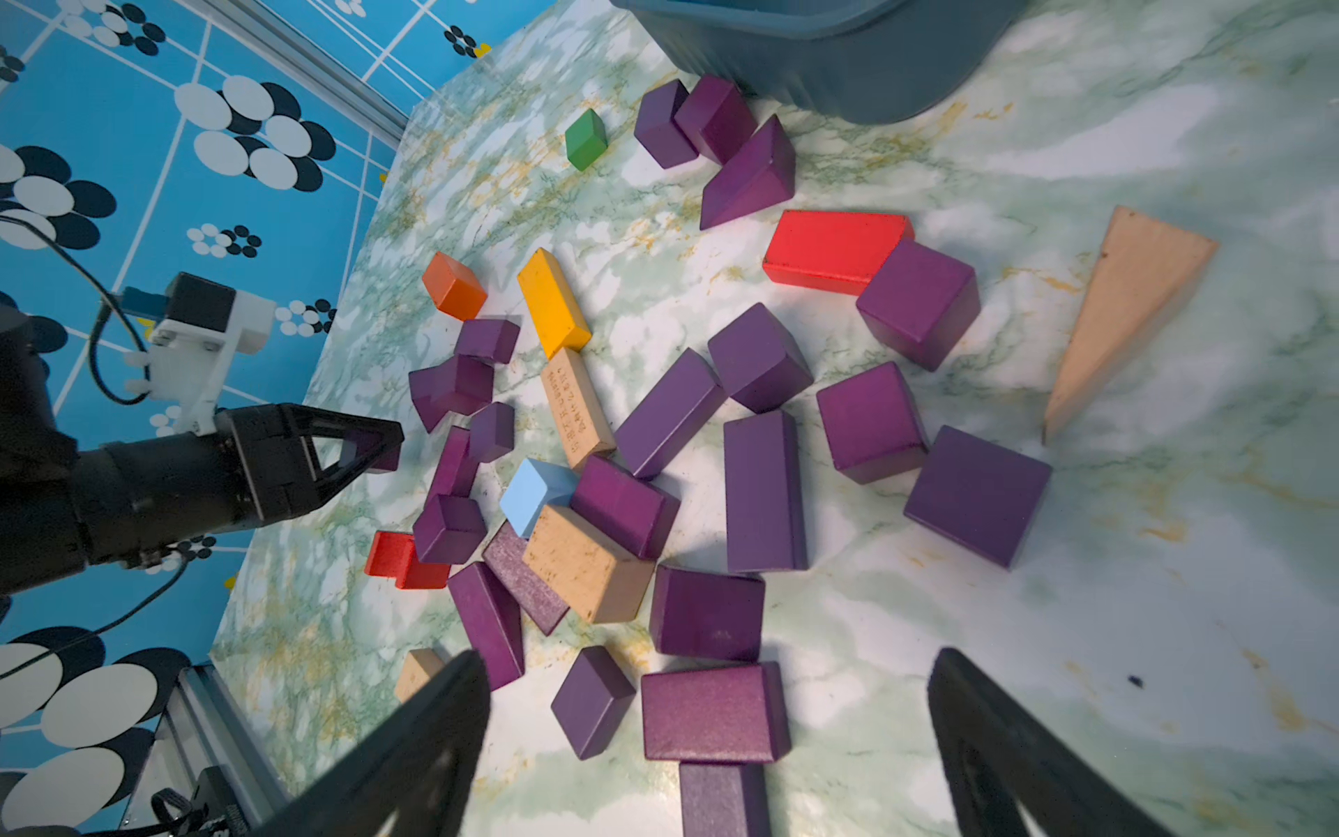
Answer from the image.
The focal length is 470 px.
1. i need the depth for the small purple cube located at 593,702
The small purple cube located at 593,702 is at a depth of 202 mm.
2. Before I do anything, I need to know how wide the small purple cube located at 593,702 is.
Edge to edge, the small purple cube located at 593,702 spans 30 mm.
